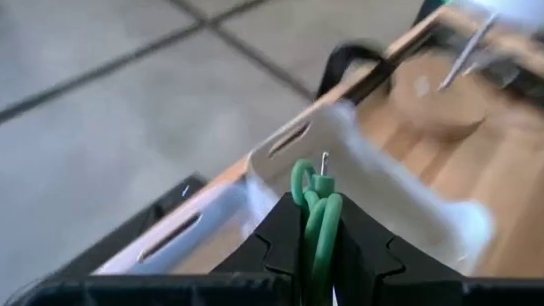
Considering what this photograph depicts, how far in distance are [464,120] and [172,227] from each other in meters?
0.39

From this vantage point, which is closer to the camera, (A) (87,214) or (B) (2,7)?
(A) (87,214)

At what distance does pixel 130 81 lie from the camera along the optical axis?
1651mm

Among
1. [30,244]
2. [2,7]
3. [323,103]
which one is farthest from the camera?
[2,7]

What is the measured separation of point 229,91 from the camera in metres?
1.67

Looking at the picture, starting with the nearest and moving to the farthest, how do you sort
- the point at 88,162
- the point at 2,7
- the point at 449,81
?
the point at 449,81 → the point at 88,162 → the point at 2,7

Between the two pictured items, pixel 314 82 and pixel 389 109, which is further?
pixel 314 82

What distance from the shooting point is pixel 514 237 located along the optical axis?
362mm

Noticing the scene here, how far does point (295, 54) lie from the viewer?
1.92 m

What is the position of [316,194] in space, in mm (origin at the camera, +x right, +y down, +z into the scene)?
(13, 12, 95)

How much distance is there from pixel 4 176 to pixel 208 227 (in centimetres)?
137.8

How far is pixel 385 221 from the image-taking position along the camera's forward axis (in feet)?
1.16

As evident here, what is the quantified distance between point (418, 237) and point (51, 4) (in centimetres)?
237.6

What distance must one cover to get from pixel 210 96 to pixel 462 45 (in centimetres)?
127.3

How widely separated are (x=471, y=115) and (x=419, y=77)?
0.09 m

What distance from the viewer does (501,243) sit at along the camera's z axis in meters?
0.36

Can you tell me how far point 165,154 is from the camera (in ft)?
4.61

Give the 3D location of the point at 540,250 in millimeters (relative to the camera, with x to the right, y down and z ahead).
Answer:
(305, 111, 355)

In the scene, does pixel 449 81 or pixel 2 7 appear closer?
pixel 449 81

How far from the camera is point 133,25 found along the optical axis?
6.323 ft

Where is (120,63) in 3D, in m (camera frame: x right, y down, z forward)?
(-0.785, -0.466, 1.719)

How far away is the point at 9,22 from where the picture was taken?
1.82m

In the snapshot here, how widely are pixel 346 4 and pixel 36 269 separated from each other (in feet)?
7.56
